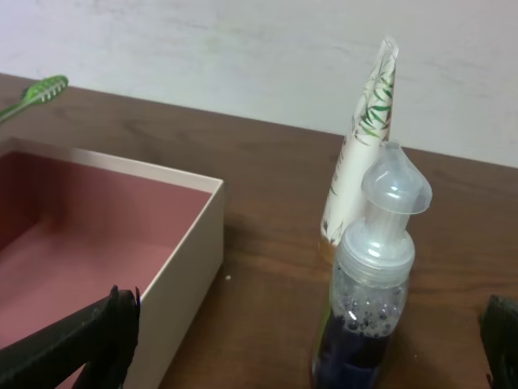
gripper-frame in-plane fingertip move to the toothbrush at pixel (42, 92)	left: 18.9 cm and up: 3.4 cm
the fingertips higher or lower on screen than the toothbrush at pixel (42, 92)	lower
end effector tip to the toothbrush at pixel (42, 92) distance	26.3 cm
